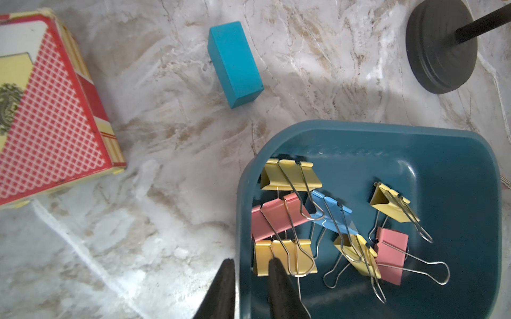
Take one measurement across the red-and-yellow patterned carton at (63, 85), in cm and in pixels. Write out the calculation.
Actual size: about 9.5 cm
Endpoints: (63, 24), (63, 187)
Apparent size = 187 - 24 = 163 px
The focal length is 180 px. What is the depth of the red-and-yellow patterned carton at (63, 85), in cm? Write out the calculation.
Depth = focal length * actual size / apparent size = 180 * 9.5 / 163 = 10.5 cm
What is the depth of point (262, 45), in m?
0.165
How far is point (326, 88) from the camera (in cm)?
18.6
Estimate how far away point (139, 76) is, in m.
0.136
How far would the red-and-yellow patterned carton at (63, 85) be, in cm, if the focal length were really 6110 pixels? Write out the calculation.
Depth = focal length * actual size / apparent size = 6110 * 9.5 / 163 = 356.1 cm
